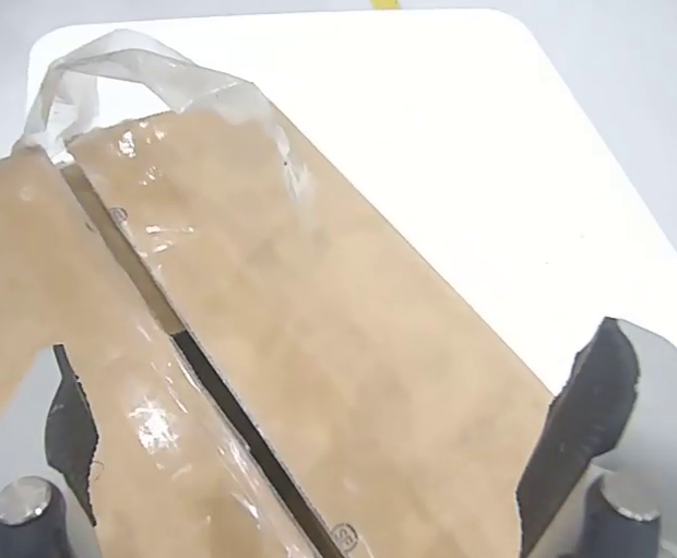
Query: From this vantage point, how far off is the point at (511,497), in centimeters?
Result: about 20.0 centimeters
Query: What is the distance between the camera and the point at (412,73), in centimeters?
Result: about 61.1 centimeters
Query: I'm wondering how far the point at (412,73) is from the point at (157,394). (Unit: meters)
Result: about 0.515 meters
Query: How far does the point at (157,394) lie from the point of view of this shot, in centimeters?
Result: about 20.2 centimeters
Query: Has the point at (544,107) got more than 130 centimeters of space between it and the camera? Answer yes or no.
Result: no
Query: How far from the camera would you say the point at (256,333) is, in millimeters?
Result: about 226 millimeters
